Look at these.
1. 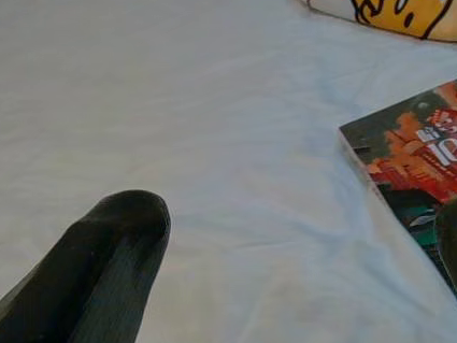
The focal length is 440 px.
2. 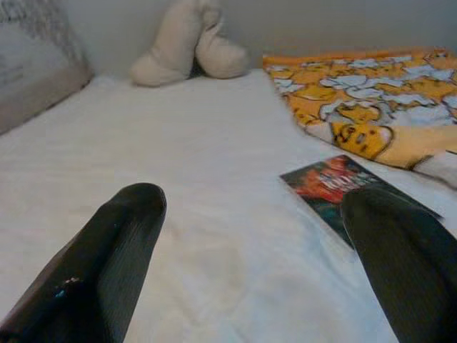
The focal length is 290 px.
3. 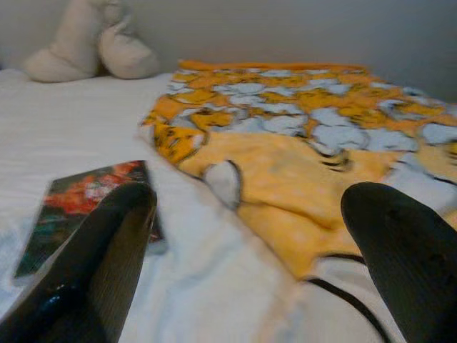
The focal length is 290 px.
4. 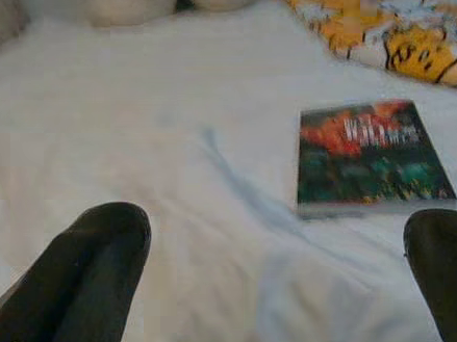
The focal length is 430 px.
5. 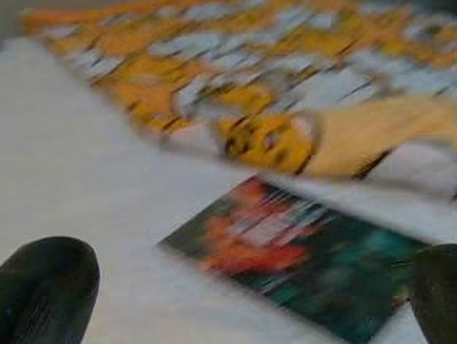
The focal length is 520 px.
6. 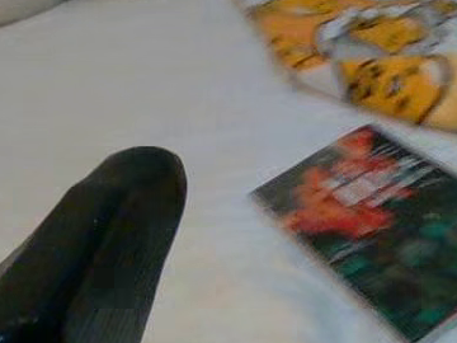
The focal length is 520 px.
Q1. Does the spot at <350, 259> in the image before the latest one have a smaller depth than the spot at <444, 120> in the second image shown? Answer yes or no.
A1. Yes

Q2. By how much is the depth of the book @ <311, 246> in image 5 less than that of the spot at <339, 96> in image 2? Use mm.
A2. 399 millimetres

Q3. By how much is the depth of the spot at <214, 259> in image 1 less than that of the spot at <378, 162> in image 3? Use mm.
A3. 81 millimetres

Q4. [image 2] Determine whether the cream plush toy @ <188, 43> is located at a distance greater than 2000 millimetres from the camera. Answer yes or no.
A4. No

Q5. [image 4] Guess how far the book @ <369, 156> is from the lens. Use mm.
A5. Approx. 431 millimetres

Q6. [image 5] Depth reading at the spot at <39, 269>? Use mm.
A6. Approx. 80 millimetres

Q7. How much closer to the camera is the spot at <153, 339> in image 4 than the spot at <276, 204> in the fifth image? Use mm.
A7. 186 millimetres

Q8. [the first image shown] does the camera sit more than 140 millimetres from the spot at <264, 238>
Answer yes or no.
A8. Yes

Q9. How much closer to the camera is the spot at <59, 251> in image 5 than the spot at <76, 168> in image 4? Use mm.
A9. 412 millimetres

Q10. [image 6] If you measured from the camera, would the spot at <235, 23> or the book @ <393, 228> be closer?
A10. The book @ <393, 228>

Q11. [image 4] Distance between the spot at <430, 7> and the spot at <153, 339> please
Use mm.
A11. Approx. 956 millimetres

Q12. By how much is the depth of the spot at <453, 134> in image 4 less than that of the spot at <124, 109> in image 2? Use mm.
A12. 443 millimetres

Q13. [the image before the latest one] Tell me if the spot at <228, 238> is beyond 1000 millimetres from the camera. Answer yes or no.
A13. No

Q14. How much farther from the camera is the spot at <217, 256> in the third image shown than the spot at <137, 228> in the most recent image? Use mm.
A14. 217 millimetres

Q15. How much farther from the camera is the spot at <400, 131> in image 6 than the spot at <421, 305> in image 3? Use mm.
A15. 415 millimetres

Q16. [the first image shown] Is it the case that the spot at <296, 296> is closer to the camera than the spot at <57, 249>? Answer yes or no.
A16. No

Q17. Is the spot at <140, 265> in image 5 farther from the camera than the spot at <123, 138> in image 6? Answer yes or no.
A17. No

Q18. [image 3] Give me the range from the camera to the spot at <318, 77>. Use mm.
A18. Approx. 1007 millimetres

